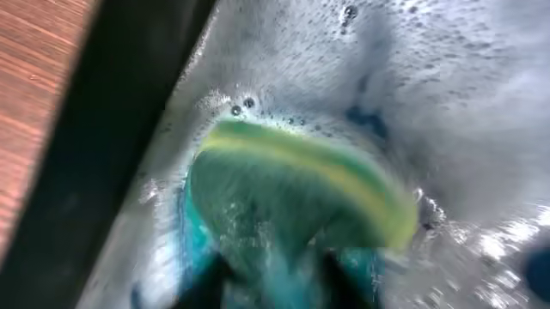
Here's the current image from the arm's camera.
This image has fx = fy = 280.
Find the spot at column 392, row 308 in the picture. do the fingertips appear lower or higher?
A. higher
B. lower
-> A. higher
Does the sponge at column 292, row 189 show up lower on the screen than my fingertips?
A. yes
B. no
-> B. no
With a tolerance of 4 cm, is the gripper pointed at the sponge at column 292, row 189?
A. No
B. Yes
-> B. Yes
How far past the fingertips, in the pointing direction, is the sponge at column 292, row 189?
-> 1.2 cm
